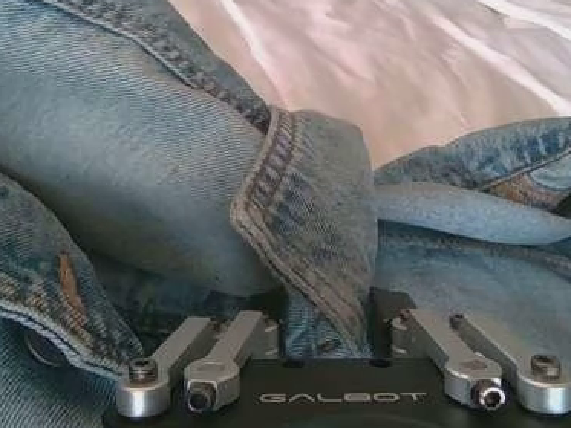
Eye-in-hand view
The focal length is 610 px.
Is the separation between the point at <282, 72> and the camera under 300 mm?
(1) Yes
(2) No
2
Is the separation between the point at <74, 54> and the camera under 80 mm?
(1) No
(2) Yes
1
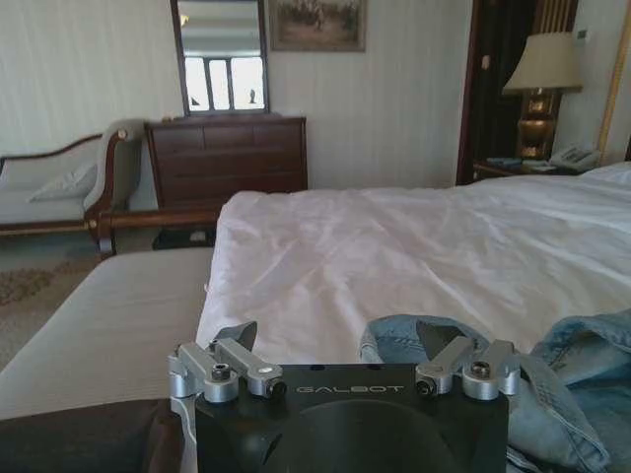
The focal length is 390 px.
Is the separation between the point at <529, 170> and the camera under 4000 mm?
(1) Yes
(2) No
1
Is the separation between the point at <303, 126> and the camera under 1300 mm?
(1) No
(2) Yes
1
